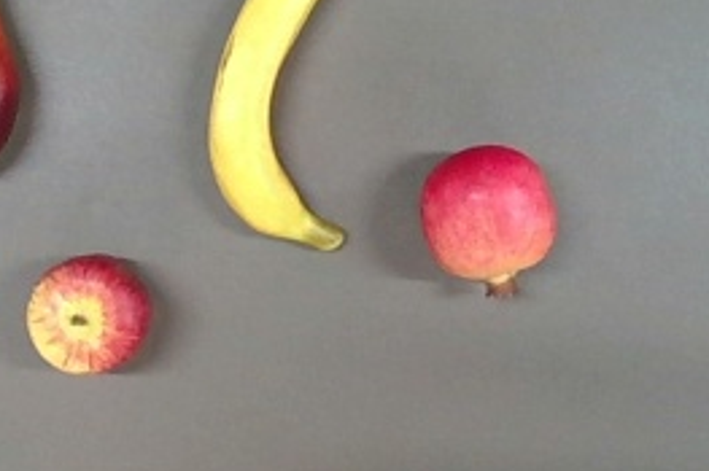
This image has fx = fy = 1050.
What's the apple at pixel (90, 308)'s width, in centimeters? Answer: 6.9 centimeters.
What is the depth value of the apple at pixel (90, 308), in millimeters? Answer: 589 millimeters.
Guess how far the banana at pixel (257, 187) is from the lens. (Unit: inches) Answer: 24.1 inches.
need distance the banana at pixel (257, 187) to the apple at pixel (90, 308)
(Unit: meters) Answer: 0.120 meters.
